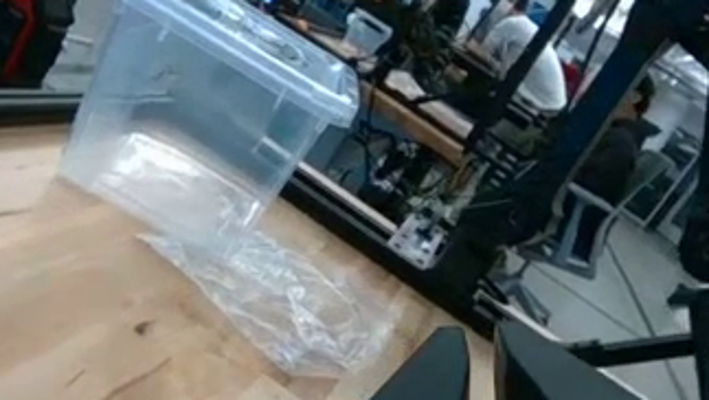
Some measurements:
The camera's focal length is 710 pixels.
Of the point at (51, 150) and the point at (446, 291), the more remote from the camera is the point at (446, 291).
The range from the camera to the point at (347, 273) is 72 centimeters.
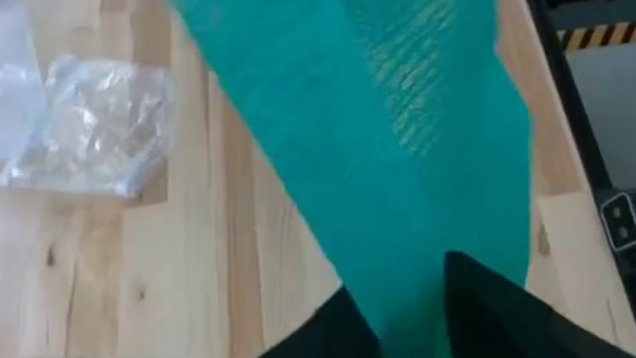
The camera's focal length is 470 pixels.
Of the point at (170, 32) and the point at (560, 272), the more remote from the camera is the point at (170, 32).
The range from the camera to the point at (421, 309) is 10 centimeters.
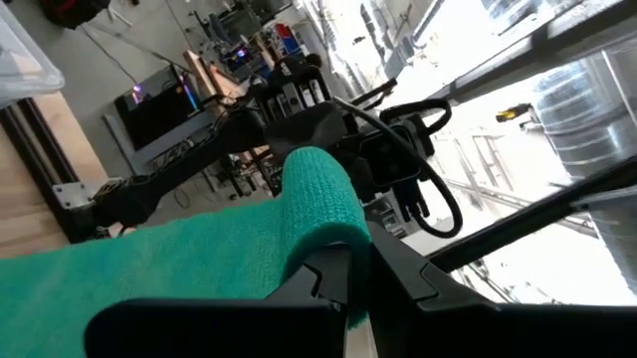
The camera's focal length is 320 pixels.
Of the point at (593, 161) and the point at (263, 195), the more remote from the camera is the point at (263, 195).
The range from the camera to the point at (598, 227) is 224 centimeters.
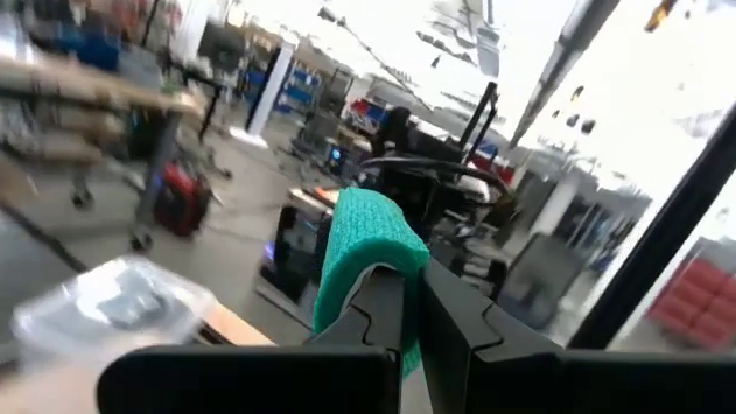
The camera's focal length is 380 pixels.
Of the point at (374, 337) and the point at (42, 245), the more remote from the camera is the point at (42, 245).
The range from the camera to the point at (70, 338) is 49 centimeters.
